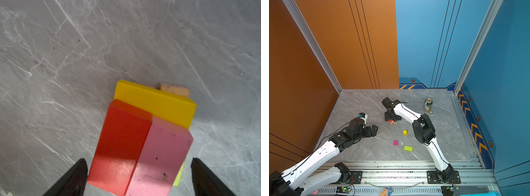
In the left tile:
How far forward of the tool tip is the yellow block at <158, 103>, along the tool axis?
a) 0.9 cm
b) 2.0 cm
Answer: b)
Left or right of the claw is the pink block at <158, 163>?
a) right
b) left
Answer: a)
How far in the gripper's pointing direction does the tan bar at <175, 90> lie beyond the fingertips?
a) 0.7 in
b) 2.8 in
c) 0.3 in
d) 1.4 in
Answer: d)
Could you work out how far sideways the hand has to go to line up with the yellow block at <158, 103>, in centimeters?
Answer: 1.5 cm right
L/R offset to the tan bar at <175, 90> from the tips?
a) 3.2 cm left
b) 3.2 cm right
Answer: b)
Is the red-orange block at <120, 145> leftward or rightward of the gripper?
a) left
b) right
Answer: a)
